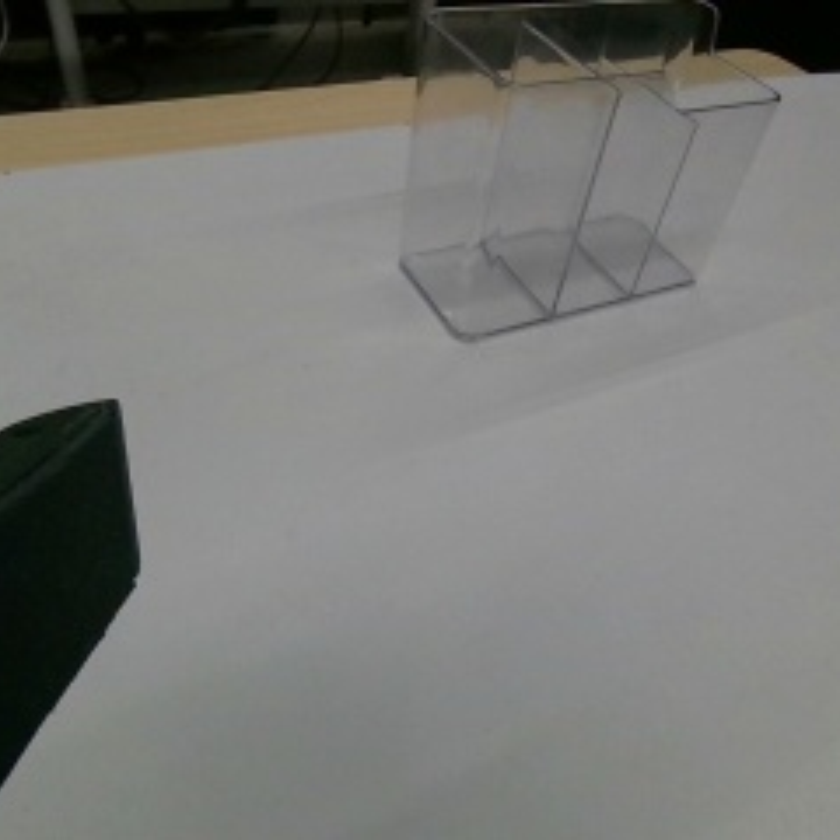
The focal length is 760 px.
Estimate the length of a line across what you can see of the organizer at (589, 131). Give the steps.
True size ≈ 13.2 cm
Edge pixels: (411, 174), (747, 162)
Apparent size = √((747 − 411)² + (174 − 162)²) = 336 px
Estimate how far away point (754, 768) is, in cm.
19.6
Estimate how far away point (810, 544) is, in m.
0.250
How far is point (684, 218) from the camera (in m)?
0.307
